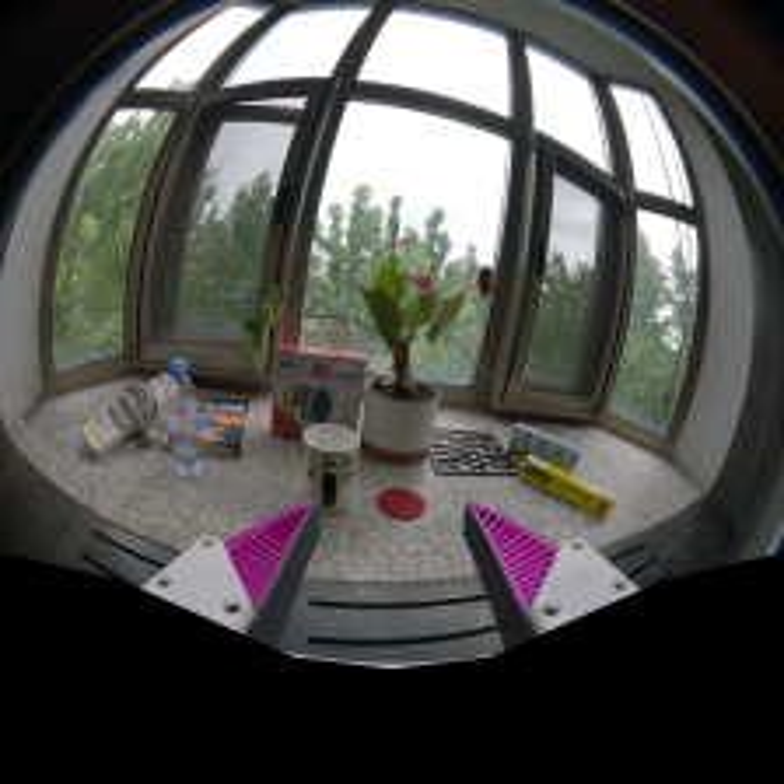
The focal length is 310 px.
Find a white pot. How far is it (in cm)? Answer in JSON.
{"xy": [400, 414], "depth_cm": 62.8}
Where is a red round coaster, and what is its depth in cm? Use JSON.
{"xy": [404, 505], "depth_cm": 52.9}
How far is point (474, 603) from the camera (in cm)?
32.9
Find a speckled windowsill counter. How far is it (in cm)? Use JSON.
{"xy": [141, 484], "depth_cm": 39.2}
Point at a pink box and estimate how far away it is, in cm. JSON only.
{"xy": [316, 386], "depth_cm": 66.5}
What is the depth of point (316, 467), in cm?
44.1
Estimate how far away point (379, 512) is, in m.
0.505
